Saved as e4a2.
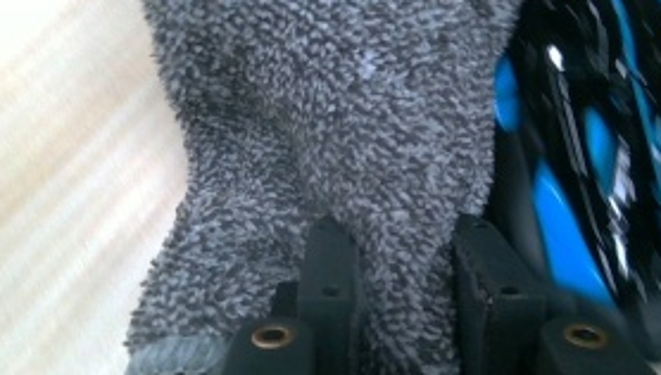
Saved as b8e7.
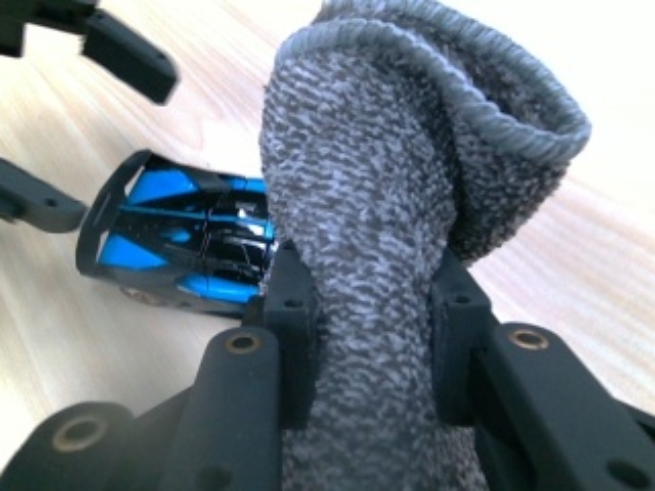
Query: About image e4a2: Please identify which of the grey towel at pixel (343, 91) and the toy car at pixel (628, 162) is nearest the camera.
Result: the grey towel
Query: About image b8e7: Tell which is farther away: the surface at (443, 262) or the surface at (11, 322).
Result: the surface at (11, 322)
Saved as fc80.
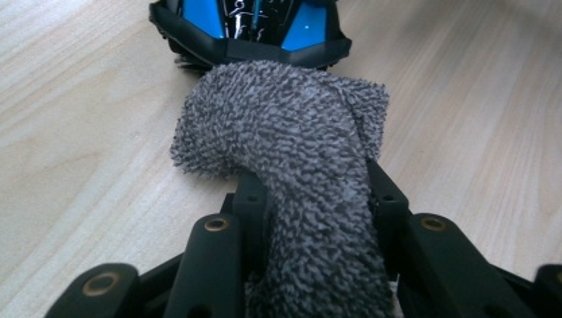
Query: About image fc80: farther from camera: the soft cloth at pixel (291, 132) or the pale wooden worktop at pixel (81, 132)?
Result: the pale wooden worktop
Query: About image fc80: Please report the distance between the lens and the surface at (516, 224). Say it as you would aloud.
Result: thirteen centimetres
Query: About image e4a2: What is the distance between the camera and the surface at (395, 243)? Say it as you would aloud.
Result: eight centimetres
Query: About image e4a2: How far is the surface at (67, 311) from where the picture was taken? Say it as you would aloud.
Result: twelve centimetres
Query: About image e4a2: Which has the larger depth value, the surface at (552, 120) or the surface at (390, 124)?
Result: the surface at (552, 120)
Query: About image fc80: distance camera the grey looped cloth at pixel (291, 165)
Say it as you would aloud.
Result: seven centimetres
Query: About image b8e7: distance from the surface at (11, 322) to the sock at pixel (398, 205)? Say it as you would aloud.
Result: twenty-two centimetres
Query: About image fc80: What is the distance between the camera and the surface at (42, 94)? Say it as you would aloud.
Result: eleven centimetres
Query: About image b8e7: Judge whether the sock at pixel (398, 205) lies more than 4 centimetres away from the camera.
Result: yes
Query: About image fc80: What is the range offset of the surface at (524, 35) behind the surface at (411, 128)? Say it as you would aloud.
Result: four centimetres
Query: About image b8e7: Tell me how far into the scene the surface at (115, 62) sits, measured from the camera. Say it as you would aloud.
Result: nineteen centimetres
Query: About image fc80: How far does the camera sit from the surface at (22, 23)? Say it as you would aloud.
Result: twelve centimetres
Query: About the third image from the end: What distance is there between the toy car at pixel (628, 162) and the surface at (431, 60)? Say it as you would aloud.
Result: six centimetres
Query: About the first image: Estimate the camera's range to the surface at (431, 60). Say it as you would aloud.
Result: nine centimetres
